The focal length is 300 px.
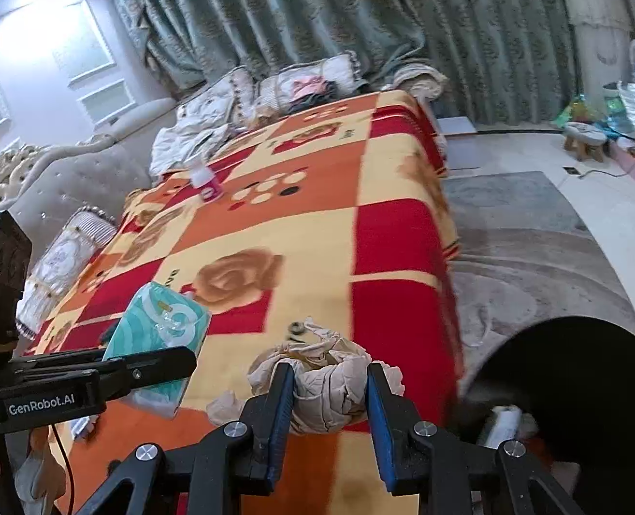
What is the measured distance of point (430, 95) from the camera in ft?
3.46

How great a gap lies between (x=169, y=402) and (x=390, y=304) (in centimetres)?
17.2

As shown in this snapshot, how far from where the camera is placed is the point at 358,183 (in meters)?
0.41

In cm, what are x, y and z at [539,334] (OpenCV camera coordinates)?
(16.7, 5.1, 17.3)

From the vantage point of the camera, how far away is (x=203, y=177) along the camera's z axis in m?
0.57

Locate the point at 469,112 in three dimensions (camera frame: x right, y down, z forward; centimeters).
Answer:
(100.5, -101.7, 165.9)

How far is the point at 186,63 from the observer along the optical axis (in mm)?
1761

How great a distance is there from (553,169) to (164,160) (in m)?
2.14

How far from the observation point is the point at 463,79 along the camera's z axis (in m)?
1.53

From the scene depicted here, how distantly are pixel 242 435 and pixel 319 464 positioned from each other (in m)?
0.11

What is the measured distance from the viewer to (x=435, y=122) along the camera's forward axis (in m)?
1.24

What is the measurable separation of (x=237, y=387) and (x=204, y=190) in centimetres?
46.6

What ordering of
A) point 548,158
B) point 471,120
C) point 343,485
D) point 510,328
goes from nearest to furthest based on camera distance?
point 343,485 < point 510,328 < point 548,158 < point 471,120

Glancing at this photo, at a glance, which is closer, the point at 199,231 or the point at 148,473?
the point at 148,473

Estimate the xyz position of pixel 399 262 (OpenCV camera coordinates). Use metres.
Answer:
(0.073, 0.004, 0.260)

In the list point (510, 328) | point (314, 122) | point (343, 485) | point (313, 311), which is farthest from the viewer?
point (314, 122)

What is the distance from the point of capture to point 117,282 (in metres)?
0.51

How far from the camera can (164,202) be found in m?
1.02

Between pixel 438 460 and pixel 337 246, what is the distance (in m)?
0.26

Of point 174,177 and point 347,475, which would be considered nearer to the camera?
point 347,475

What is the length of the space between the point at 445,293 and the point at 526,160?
4.805 feet

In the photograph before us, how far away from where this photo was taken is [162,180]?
1.41 meters

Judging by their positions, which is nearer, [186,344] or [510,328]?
[186,344]
